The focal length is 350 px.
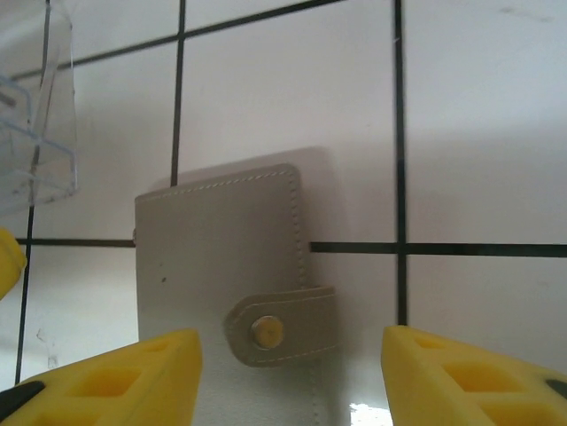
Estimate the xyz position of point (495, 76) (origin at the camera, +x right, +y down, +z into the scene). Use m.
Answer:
(0.071, -0.047, 0.116)

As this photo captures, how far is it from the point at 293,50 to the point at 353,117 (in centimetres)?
4.0

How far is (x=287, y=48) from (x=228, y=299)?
0.342 ft

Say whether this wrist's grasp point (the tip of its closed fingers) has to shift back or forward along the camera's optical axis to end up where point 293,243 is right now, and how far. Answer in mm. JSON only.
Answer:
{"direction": "forward", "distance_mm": 28}

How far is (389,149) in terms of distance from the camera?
12.7 cm

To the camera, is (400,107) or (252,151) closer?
(400,107)

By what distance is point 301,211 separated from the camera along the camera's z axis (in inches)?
4.78

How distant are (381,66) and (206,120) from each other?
0.077 m

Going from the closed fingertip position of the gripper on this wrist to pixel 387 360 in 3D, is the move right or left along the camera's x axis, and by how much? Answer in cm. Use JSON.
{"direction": "right", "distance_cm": 2.5}

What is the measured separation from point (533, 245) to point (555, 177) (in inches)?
0.86

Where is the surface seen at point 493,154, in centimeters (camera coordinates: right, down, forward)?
(6.9, -2.0, 11.4)

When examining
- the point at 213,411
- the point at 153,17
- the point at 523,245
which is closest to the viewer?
the point at 523,245

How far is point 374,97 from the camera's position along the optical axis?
131 mm

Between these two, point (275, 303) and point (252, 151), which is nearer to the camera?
point (275, 303)

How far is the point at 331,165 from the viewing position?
134 millimetres

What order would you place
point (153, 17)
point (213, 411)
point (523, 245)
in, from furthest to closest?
point (153, 17), point (213, 411), point (523, 245)

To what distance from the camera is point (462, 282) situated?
0.376 feet

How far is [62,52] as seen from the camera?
198mm

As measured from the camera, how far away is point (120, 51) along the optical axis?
7.16 inches

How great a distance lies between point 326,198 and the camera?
0.134 meters

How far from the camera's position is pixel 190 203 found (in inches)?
5.44

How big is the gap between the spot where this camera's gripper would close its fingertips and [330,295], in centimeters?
2.9

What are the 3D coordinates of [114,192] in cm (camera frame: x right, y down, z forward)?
(-8.5, -1.2, 17.5)

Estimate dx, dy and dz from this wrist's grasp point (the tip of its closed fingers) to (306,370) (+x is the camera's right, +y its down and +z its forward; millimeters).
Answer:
(6, 18, 25)

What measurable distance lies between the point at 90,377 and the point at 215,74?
0.131m

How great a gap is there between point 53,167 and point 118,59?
0.069 m

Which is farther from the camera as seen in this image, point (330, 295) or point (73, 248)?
point (73, 248)
